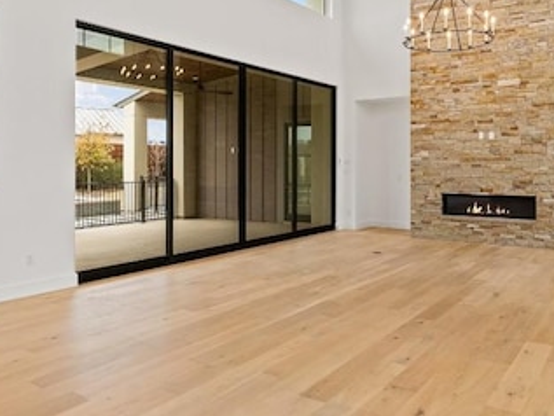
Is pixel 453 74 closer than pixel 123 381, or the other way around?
pixel 123 381

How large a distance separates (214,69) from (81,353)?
175 inches

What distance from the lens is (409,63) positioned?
867 cm

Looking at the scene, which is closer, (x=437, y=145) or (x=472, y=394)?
(x=472, y=394)

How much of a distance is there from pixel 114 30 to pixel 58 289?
106 inches

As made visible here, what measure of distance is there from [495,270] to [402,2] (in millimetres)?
4971

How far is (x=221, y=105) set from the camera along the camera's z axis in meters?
7.11

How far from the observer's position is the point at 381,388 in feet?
9.61

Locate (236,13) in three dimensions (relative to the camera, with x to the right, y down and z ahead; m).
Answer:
(-0.56, -2.72, 7.01)

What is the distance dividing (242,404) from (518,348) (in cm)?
191

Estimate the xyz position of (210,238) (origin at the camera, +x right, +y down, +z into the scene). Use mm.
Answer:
(-881, 377, 7098)

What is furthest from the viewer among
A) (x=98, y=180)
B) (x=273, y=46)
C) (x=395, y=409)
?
(x=273, y=46)

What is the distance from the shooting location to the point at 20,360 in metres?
3.34

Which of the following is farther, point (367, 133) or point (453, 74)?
point (367, 133)

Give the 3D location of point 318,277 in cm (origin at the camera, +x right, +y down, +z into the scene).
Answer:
(45, 70, 565)

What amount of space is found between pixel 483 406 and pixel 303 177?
6.27 meters

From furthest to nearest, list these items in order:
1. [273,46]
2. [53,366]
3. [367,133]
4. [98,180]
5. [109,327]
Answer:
1. [367,133]
2. [273,46]
3. [98,180]
4. [109,327]
5. [53,366]

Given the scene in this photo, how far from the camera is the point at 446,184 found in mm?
8270

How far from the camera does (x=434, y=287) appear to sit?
17.1 ft

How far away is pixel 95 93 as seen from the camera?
5.40 m

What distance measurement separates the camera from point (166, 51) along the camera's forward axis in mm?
6080

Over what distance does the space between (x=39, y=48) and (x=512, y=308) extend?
4789 mm

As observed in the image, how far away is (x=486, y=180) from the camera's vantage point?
7913mm
